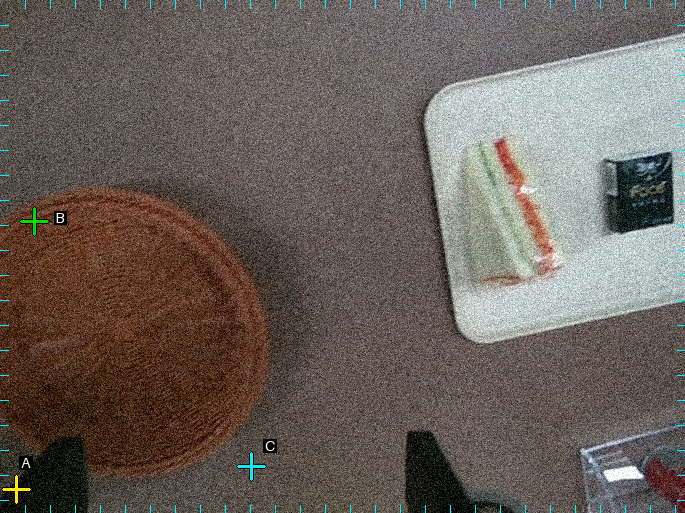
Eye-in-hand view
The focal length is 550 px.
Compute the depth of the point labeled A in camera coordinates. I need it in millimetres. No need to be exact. 112 millimeters.
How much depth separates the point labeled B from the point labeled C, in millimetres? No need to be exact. 130 millimeters.
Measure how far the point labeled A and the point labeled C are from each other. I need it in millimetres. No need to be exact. 539 millimeters.
